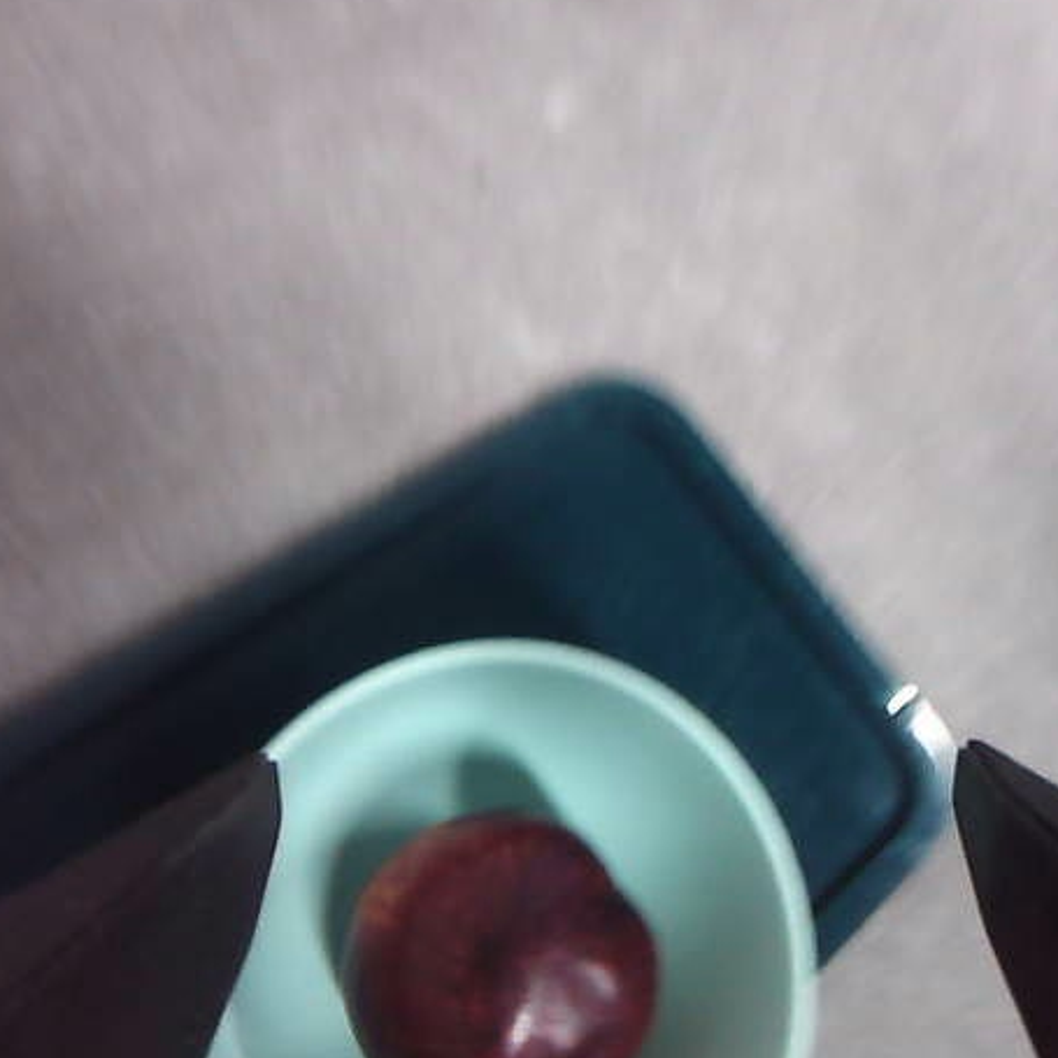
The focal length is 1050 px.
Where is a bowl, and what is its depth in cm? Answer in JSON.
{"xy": [745, 828], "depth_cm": 23.2}
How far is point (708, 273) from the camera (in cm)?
34.1
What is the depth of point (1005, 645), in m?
0.328
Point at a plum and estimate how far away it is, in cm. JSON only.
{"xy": [501, 949], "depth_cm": 19.9}
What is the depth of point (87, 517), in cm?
25.8
